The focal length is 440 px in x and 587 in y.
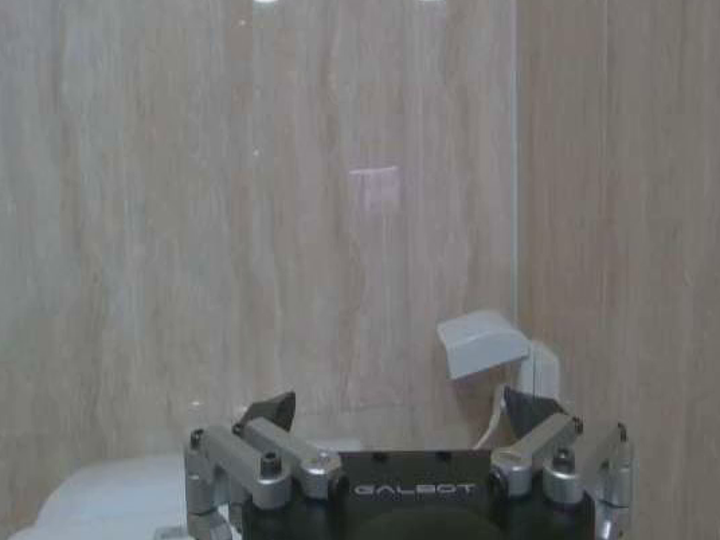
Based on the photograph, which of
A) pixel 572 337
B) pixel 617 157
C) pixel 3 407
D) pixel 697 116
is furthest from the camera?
pixel 3 407

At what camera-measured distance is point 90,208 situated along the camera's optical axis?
2.243 ft

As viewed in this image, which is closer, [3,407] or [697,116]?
[697,116]

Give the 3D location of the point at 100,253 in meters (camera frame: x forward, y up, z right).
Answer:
(0.685, 0.019, -0.396)

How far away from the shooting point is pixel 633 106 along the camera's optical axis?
44.8cm

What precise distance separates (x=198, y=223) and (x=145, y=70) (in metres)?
0.191

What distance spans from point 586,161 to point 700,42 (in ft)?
0.601

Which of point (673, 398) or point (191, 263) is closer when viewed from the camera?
point (673, 398)

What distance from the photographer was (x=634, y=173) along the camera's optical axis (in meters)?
0.447

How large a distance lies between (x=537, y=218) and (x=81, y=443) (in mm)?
761

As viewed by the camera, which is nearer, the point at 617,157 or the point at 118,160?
the point at 617,157

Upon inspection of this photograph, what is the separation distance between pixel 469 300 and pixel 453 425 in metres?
0.158

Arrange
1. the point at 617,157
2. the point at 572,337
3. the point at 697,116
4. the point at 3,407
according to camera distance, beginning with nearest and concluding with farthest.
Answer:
the point at 697,116
the point at 617,157
the point at 572,337
the point at 3,407

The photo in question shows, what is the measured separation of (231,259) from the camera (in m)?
0.695

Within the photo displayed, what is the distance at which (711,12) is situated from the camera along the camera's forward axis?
347 millimetres

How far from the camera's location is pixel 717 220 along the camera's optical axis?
13.50 inches

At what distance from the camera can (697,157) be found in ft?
1.191

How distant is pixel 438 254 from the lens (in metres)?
0.703

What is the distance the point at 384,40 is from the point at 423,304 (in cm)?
32.4

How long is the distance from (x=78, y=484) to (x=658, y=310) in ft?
2.337

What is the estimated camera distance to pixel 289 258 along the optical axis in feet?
2.291

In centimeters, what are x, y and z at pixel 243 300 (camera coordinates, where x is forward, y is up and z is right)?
(69.7, -3.6, -18.2)

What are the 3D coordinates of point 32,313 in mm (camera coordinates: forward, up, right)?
(682, -50, -493)
